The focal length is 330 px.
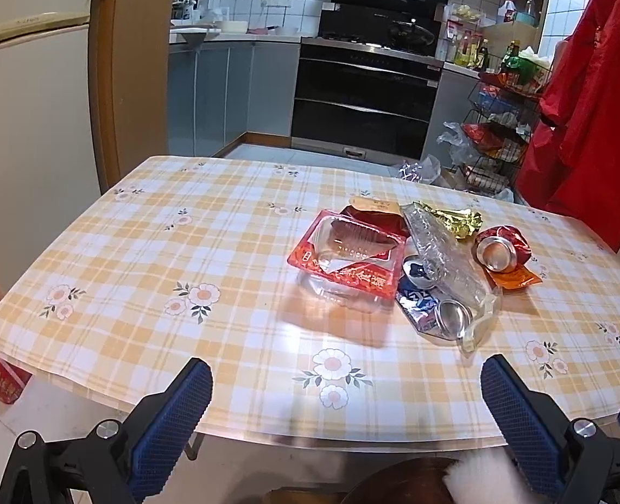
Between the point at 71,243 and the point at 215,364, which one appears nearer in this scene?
the point at 215,364

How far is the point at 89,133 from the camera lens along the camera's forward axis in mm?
810

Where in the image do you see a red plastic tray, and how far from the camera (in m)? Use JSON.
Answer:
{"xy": [346, 249], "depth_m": 0.481}

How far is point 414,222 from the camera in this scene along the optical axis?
445 millimetres

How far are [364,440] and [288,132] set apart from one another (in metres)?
2.192

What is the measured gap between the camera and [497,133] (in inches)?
54.47

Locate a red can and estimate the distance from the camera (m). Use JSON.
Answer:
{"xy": [500, 249], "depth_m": 0.436}

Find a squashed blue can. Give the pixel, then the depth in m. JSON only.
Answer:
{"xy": [432, 309], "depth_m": 0.366}

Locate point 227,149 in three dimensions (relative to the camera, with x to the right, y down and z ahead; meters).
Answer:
(-0.527, -0.643, 2.003)

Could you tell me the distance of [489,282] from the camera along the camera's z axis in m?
0.451

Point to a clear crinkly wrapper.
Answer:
(444, 255)

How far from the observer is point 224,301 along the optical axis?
1.239 feet

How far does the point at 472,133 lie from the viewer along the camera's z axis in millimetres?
1476

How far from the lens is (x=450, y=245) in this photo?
0.424m

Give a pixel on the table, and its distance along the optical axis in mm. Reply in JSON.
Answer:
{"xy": [183, 282], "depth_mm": 397}

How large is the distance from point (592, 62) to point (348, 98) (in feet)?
5.318

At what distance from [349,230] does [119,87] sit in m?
0.871

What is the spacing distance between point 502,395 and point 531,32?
2.032 meters

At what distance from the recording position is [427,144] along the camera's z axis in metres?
2.031

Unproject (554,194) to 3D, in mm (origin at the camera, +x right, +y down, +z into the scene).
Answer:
(690, -172, 760)

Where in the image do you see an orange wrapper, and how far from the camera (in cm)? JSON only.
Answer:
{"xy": [515, 276], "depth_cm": 43.1}

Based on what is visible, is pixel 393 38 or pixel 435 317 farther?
pixel 393 38
